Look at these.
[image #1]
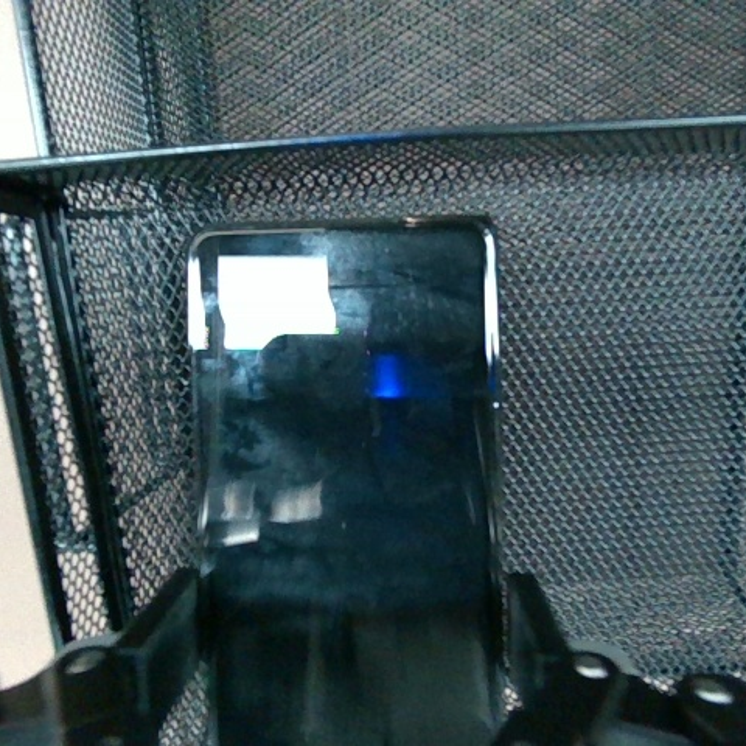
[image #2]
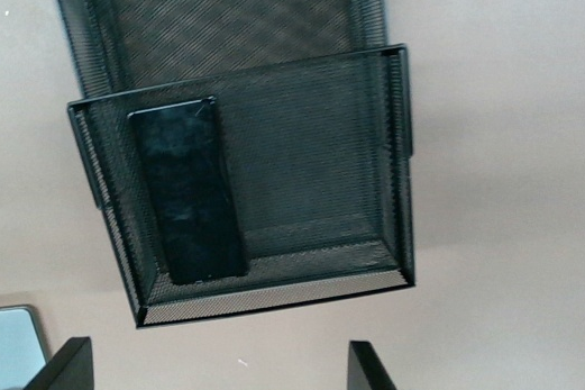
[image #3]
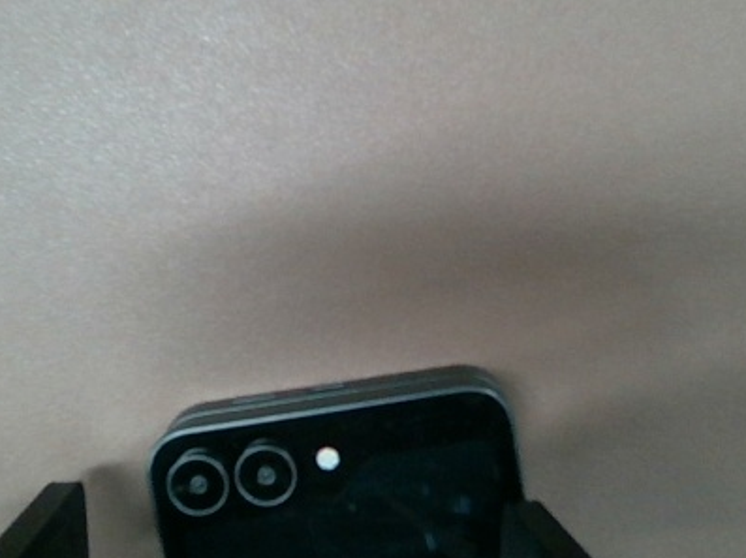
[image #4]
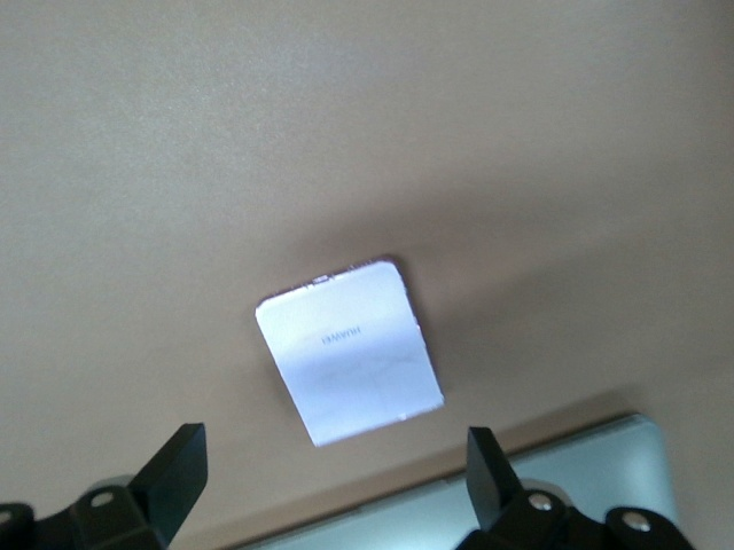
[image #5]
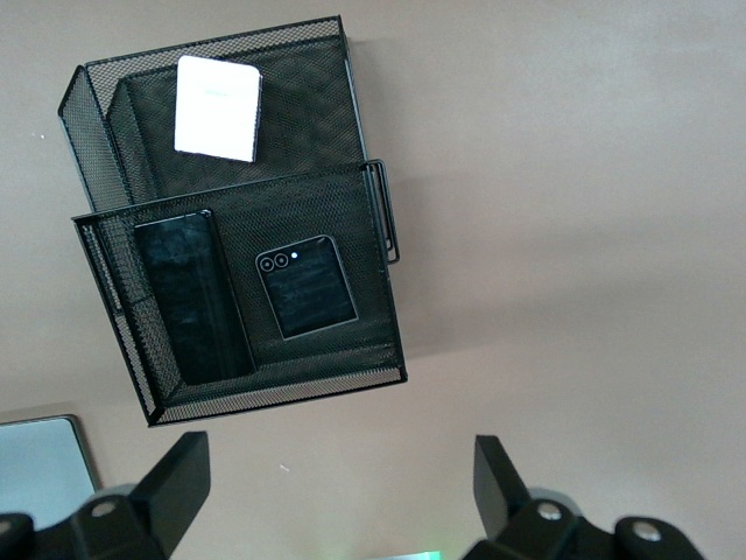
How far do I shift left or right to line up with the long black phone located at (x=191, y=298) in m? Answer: left 0.15
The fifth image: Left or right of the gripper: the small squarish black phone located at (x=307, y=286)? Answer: left
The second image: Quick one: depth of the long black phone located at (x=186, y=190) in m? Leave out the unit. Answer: 0.35
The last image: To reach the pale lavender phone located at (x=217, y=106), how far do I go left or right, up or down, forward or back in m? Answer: left 0.13, up 0.19, forward 0.28
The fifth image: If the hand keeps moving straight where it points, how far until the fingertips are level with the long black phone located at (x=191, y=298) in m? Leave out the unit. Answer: 0.24
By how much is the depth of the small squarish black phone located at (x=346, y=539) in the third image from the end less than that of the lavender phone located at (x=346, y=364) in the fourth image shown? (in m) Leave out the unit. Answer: 0.08
